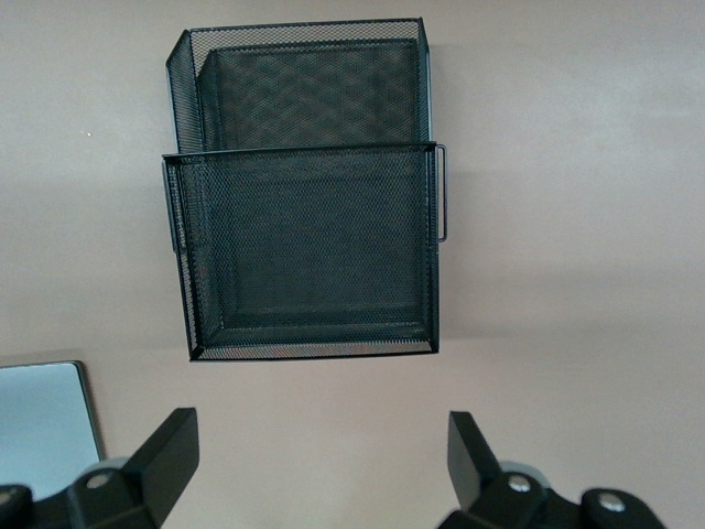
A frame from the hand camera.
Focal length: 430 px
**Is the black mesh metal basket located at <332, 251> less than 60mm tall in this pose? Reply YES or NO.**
NO.

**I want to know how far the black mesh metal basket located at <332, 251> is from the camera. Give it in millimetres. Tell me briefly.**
Roughly 542mm from the viewpoint.

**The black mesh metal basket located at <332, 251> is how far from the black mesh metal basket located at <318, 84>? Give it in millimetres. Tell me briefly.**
Approximately 203mm.

